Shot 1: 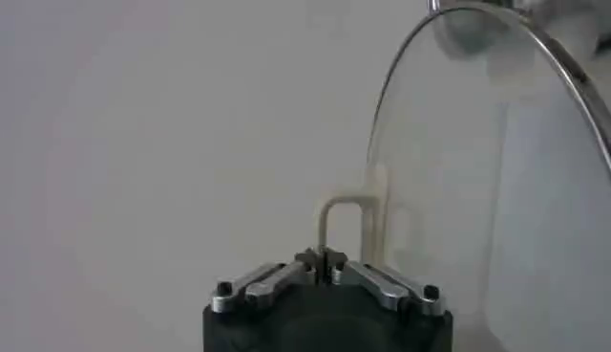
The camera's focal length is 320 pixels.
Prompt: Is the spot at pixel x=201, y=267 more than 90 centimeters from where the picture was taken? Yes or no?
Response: no

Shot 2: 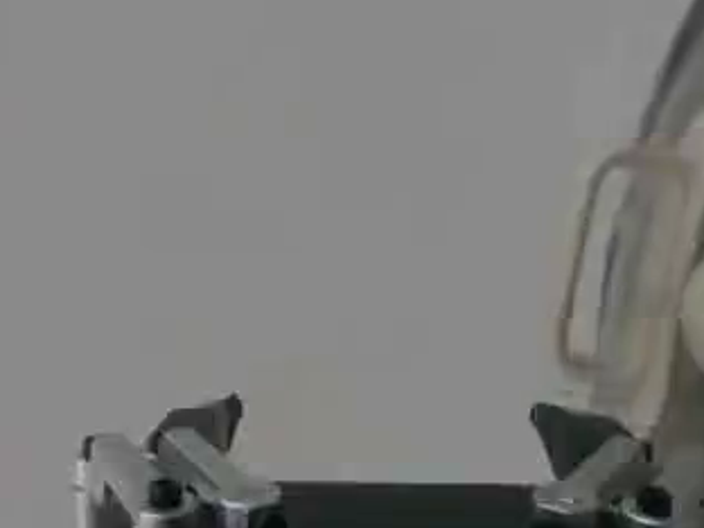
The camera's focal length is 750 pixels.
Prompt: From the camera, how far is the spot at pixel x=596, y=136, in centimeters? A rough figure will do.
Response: I'd estimate 62 centimeters.

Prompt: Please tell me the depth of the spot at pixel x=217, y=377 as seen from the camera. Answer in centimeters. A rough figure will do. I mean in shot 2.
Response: Depth: 65 centimeters.

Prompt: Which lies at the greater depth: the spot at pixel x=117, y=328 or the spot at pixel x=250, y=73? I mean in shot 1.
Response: The spot at pixel x=117, y=328 is further.

